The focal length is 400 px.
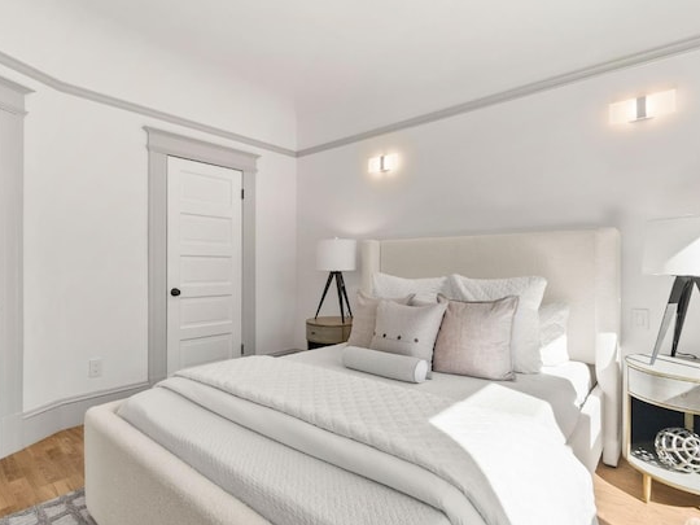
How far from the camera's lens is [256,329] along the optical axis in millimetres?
4033

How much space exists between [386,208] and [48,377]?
2805mm

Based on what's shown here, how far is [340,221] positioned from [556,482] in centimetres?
304

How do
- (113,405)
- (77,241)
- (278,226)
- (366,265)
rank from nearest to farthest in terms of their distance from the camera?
(113,405), (77,241), (366,265), (278,226)

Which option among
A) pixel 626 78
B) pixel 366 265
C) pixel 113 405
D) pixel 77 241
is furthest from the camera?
pixel 366 265

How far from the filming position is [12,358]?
99.1 inches

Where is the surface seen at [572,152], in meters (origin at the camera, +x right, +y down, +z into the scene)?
(1.44, -0.71, 2.60)

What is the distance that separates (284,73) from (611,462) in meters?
3.65

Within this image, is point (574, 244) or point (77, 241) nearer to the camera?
point (574, 244)

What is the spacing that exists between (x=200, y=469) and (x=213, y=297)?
8.36ft

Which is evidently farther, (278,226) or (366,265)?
(278,226)

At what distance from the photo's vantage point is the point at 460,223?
123 inches

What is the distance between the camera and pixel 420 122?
3.36 metres

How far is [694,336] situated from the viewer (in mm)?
2181

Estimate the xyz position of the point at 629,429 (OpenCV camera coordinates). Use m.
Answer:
(1.44, 0.86, 2.06)

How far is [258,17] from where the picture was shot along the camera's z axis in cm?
272

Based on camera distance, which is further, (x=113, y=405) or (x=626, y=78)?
(x=626, y=78)

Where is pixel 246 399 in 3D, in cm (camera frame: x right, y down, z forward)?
(-41, 55, 161)

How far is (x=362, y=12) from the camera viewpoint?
2.61 metres

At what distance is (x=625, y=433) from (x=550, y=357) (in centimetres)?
51

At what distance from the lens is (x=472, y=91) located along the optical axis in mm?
3056

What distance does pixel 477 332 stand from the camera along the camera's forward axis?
204 cm

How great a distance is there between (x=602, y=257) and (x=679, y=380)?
0.76 meters
